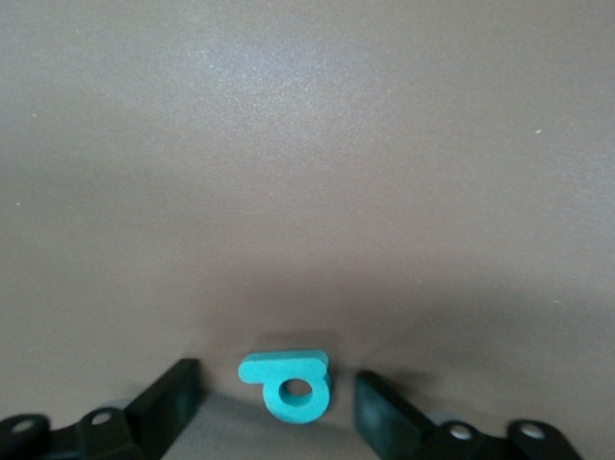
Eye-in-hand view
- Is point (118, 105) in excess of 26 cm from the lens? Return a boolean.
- false
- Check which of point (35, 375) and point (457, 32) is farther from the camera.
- It would be point (35, 375).
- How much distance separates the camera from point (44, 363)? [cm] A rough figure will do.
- Approximately 15 cm.
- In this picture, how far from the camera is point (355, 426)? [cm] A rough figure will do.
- It's 14 cm away.
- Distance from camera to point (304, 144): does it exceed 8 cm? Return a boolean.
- true
